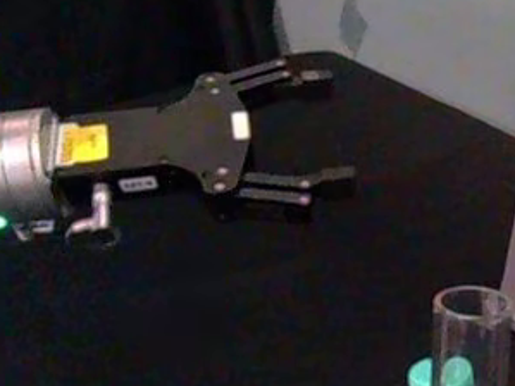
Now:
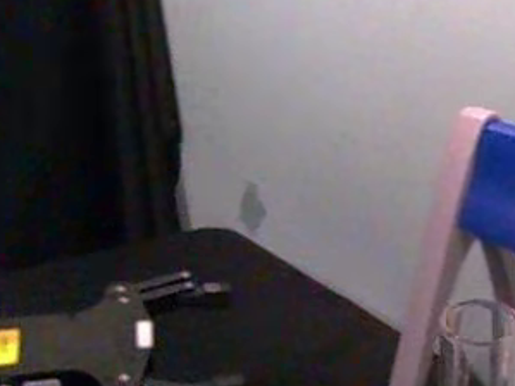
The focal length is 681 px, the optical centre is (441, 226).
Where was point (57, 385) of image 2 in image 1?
[154, 183]
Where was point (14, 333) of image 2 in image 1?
[102, 128]
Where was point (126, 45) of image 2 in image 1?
out of view
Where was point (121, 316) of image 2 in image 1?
[214, 108]
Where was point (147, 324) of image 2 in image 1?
[242, 115]
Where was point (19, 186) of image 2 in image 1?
[116, 19]
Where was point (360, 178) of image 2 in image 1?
out of view
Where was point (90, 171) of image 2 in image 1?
out of view
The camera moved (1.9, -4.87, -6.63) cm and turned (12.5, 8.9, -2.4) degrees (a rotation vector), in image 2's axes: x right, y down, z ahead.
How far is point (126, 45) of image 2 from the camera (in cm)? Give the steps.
In image 1: out of view, so can't triangulate
Estimated depth ≈ 91.0 cm
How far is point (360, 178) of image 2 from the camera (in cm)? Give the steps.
In image 1: out of view, so can't triangulate
Estimated depth ≈ 69.3 cm
